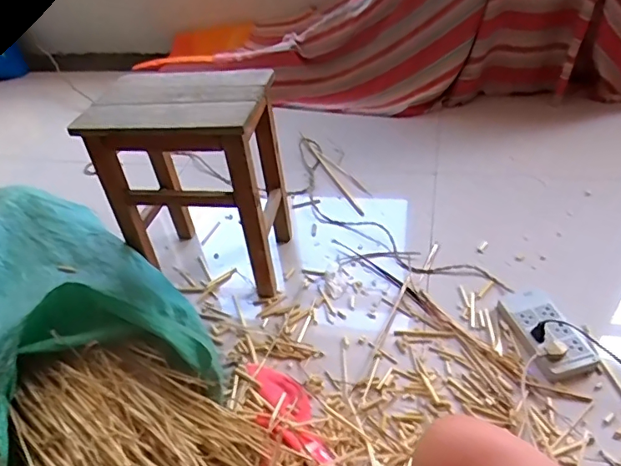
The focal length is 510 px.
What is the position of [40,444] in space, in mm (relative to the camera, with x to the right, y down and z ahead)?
(-434, 340, 819)

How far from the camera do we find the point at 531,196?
1.48m

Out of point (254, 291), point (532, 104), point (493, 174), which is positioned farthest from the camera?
point (532, 104)

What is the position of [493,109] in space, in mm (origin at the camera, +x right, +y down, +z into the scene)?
(694, -466, 1928)

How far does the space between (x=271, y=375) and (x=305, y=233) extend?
0.46 m

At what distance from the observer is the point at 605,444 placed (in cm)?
85.3

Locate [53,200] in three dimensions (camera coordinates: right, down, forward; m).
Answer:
(-0.613, -0.077, 1.213)

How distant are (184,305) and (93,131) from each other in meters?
0.38

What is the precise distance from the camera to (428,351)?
1.03 metres

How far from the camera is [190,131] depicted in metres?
0.94

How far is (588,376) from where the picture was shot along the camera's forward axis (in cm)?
95.0

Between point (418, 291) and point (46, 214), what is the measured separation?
2.876ft

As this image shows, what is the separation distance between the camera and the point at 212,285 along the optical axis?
1.22 metres

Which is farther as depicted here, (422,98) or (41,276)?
(422,98)

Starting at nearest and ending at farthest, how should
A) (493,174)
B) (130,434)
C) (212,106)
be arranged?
(130,434)
(212,106)
(493,174)

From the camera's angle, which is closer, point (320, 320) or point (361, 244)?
point (320, 320)

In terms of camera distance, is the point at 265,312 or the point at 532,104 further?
the point at 532,104

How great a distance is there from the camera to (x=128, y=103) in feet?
3.30

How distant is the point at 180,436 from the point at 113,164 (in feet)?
1.76

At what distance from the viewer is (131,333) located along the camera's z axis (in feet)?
2.98

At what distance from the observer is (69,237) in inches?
44.78

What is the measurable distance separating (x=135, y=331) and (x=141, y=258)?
0.23 metres

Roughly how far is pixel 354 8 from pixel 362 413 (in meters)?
1.40
